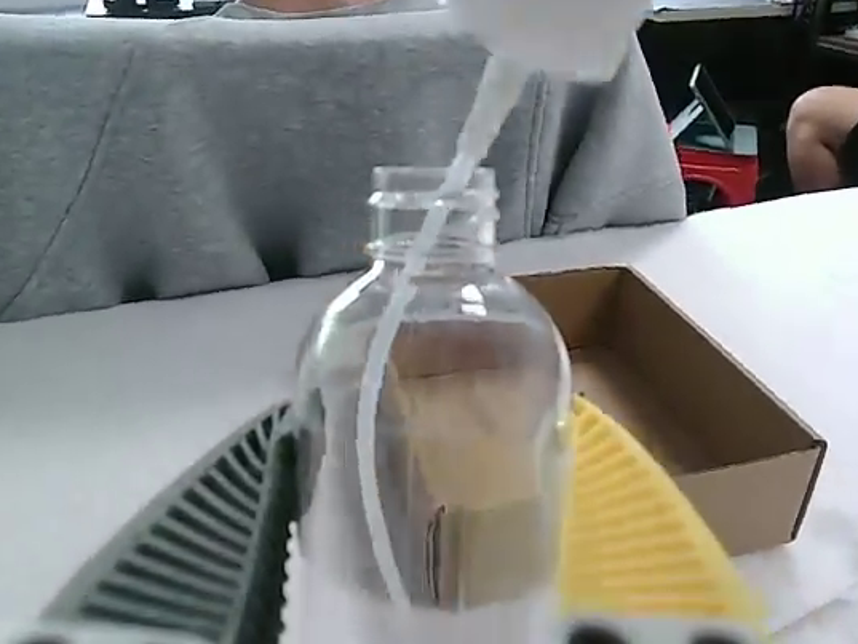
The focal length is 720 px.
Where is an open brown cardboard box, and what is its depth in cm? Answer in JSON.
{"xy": [686, 389], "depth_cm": 34.9}
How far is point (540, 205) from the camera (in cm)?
52.7
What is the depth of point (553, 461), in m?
0.105
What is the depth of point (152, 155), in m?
0.415
